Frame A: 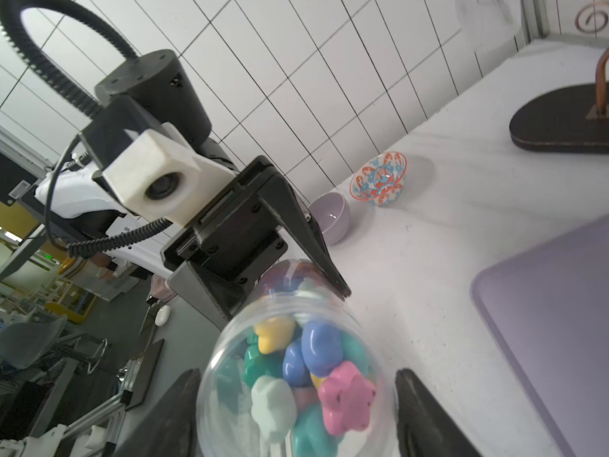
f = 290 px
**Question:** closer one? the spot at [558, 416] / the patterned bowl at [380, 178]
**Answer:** the spot at [558, 416]

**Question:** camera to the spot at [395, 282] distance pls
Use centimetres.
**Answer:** 47.7 cm

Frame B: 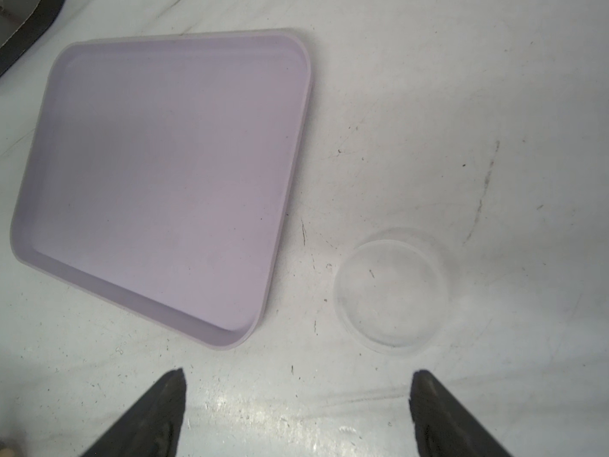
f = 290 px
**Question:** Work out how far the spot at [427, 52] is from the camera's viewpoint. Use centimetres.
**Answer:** 19.0 cm

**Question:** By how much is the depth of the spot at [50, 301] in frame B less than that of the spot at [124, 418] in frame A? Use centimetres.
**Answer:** 42.4 cm

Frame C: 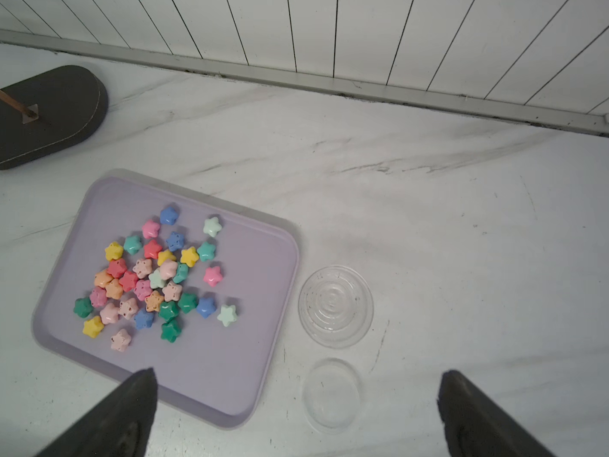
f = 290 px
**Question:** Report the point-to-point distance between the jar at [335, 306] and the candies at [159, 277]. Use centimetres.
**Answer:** 22.2 cm

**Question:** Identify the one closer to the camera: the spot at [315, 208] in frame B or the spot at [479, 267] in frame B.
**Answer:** the spot at [479, 267] in frame B

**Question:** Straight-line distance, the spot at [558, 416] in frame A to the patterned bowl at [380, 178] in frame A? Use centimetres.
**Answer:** 43.1 cm

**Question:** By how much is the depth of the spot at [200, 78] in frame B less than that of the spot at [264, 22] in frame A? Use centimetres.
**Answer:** 31.6 cm

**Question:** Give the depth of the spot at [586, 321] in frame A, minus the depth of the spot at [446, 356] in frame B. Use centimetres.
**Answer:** 13.6 cm

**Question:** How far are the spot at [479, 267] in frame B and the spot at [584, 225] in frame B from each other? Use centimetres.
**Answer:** 5.4 cm

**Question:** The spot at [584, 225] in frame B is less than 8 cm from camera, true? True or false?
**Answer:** false

